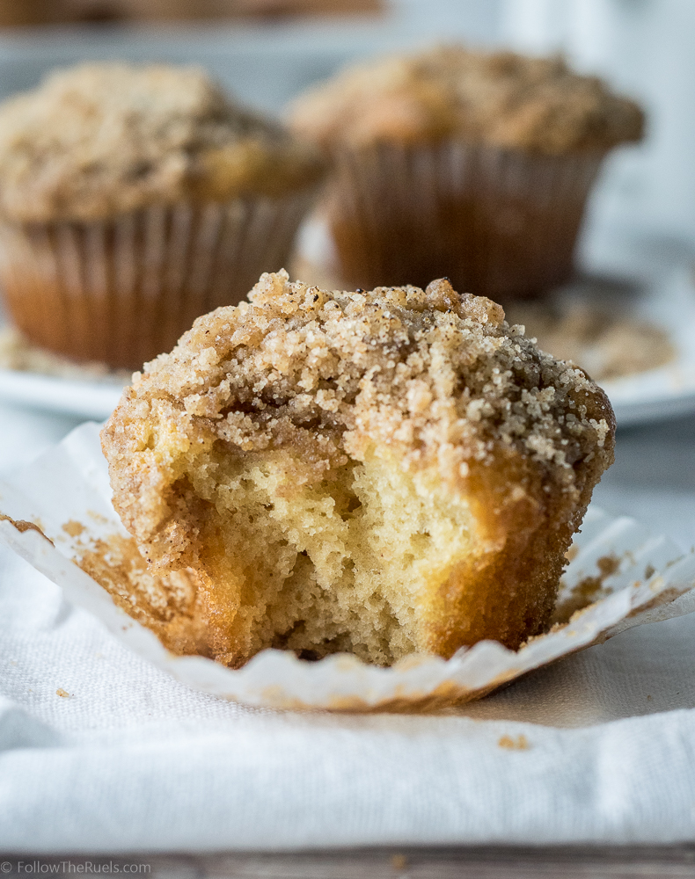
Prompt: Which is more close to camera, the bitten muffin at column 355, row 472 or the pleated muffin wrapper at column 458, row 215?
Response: The bitten muffin is the nearer one.

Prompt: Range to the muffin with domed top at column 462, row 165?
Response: The depth is 33.9cm.

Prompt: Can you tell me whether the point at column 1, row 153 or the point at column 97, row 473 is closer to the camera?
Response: The point at column 97, row 473 is closest.

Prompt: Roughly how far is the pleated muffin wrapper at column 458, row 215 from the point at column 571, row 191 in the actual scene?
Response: Close to 2.6cm.

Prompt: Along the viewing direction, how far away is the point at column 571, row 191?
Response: About 34.8cm from the camera.

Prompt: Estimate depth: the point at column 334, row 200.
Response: It's 35.9cm away.

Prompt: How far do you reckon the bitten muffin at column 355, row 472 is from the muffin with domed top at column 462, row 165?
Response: Somewhere around 14.8cm.

